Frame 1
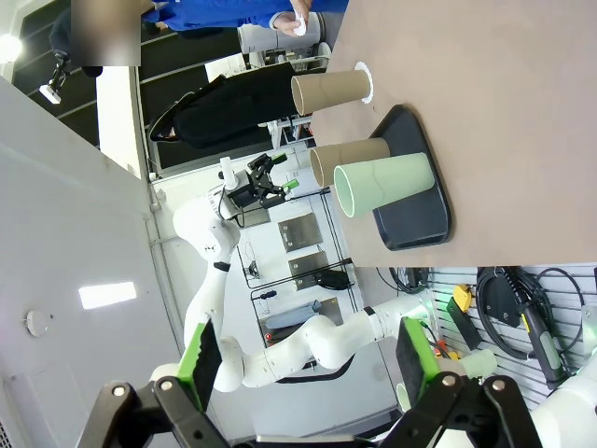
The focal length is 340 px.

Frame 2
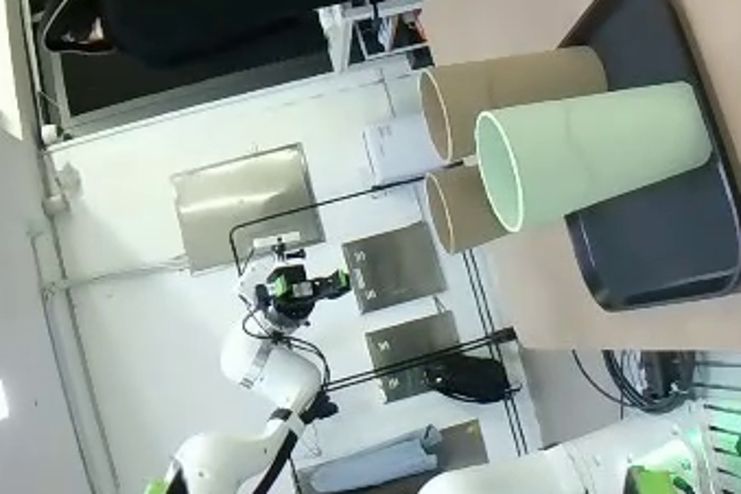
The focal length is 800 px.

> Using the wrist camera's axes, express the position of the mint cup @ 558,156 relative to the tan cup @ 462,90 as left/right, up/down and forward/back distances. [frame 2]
5.0 centimeters to the right, then 7.5 centimeters down, then 14.3 centimeters back
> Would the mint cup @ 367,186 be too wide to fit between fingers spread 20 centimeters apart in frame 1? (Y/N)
N
